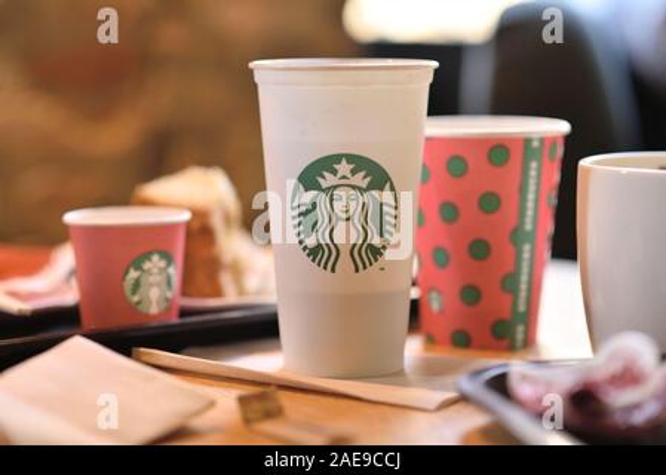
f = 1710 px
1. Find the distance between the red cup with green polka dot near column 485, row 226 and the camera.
90.5 cm
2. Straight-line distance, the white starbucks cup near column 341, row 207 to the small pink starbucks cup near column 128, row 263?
16.1 cm
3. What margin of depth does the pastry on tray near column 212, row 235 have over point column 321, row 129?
23.2 cm
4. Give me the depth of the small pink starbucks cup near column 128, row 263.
93.1 cm
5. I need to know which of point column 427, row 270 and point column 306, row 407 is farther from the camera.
Point column 427, row 270
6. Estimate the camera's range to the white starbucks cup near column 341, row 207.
82.2 cm
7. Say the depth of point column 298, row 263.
83.8 cm
